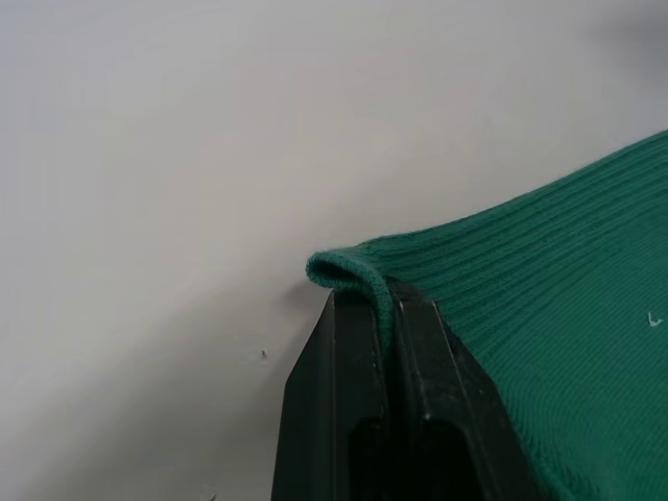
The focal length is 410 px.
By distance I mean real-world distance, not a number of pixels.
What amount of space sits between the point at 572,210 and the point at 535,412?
61mm

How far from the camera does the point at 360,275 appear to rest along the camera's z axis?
0.264 feet

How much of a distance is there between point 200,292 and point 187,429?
0.105ft

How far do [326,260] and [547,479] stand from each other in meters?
0.063

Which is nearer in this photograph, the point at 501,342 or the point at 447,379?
the point at 447,379

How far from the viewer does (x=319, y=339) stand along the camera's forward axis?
0.069 meters

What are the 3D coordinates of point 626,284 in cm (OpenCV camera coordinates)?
(8.2, 0.9, 11.2)

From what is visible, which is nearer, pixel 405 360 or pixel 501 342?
pixel 405 360

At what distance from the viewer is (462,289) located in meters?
0.099

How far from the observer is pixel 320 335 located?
69 millimetres

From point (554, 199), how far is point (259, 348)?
3.69 inches

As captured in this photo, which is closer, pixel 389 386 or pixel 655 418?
pixel 389 386

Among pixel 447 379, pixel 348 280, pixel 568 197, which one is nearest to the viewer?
pixel 447 379

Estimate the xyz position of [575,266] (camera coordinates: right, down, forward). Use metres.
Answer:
(0.067, 0.004, 0.112)

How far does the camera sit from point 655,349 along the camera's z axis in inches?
4.04

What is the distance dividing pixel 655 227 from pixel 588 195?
24 millimetres

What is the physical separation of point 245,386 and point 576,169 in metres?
0.123

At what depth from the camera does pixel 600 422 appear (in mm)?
91

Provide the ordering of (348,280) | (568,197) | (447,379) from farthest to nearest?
1. (568,197)
2. (348,280)
3. (447,379)

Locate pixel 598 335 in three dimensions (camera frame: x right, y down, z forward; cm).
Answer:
(6.7, 2.2, 10.2)

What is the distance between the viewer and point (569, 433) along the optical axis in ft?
0.290

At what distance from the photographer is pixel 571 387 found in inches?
3.74

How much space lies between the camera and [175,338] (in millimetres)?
98
